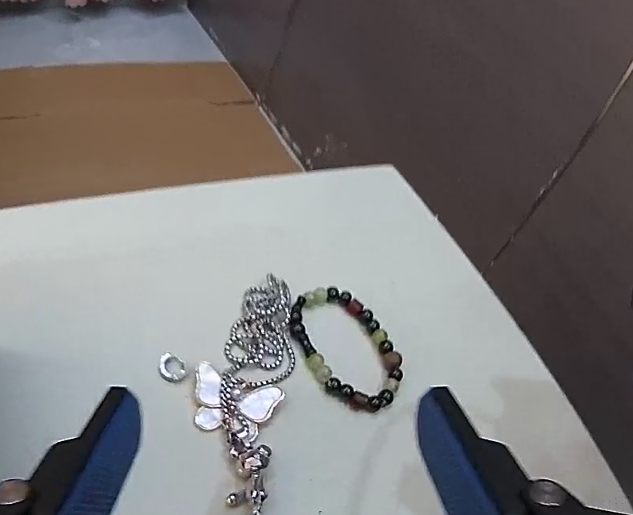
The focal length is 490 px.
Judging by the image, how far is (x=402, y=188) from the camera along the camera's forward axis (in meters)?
0.354

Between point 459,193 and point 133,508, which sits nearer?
point 133,508

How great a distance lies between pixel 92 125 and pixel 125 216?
0.840 metres

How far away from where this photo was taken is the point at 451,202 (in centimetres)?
75.9

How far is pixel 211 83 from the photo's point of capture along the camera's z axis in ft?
4.000

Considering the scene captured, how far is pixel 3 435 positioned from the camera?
0.510 ft

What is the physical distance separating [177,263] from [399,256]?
0.452 feet

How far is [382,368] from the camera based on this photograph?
0.803ft

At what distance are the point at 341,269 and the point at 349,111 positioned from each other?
70.9 centimetres

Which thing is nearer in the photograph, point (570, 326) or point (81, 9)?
point (570, 326)

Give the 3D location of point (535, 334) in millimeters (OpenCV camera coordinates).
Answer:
(320, 110, 655)

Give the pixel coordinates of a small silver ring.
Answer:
(171, 366)

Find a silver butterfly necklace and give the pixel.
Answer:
(241, 404)

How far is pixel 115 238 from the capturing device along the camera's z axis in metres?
0.241

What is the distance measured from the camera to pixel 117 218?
0.823 feet

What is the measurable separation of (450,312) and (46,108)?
3.341 feet

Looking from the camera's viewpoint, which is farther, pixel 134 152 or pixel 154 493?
pixel 134 152

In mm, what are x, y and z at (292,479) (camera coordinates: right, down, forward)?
(-9, 93, 191)

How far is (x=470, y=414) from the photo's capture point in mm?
242
